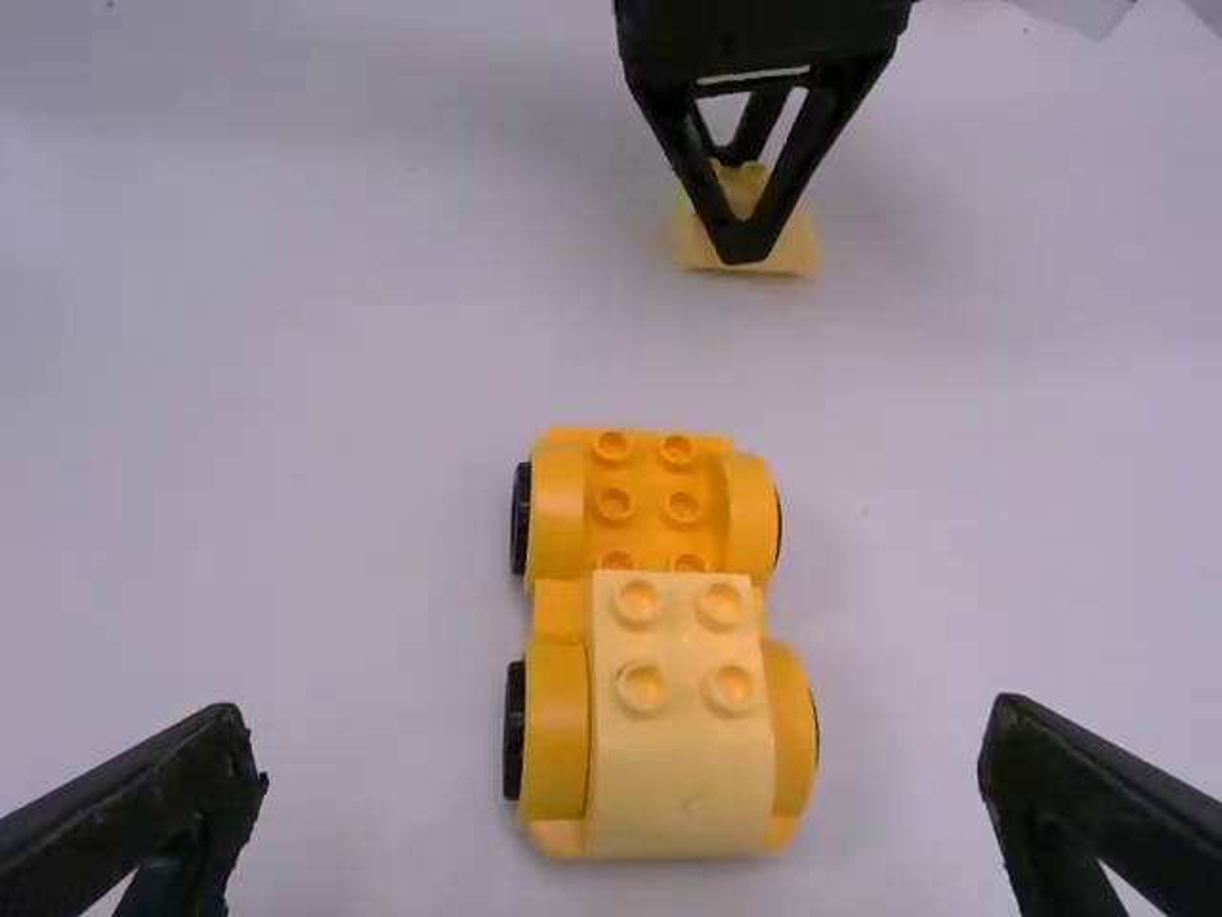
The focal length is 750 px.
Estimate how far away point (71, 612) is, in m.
0.16
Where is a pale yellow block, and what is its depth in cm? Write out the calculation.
Position in the image: (684, 744)
Edge pixels: (680, 857), (684, 574)
Apparent size = √((684 - 680)² + (857 - 574)²) = 283 px
True size ≈ 5.1 cm
Depth = focal length · true size / apparent size = 750 · 5.1 / 283 = 13.5 cm
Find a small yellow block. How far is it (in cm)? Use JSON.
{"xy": [795, 253], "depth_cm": 26.0}
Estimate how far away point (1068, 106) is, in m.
0.36
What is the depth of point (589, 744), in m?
0.13
